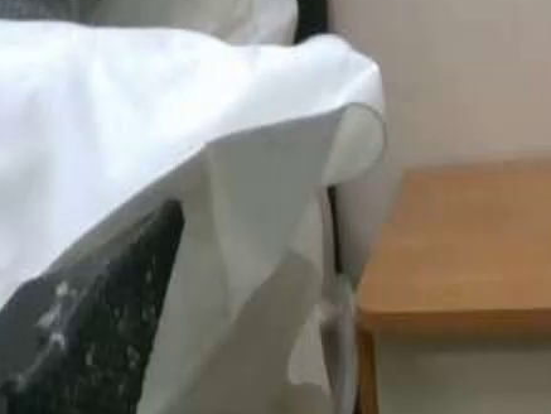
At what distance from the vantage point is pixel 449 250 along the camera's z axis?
0.515 meters

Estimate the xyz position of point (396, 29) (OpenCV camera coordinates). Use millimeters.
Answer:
(145, -159, 717)

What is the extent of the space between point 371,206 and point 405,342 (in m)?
0.332

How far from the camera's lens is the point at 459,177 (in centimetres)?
68.2

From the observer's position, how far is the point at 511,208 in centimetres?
57.0

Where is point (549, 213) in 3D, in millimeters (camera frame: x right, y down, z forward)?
(255, 6, 542)

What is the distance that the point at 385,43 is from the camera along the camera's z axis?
72.9 centimetres

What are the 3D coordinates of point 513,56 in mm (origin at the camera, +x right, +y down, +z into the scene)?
(276, -131, 673)

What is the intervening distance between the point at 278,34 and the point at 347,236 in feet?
0.883

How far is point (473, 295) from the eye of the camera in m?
0.436

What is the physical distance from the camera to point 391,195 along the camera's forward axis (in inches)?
30.28

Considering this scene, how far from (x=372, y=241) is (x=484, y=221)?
248mm

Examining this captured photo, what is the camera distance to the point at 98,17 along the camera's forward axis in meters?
0.511

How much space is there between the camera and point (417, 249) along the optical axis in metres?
0.526

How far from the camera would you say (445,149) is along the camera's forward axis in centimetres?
73.8
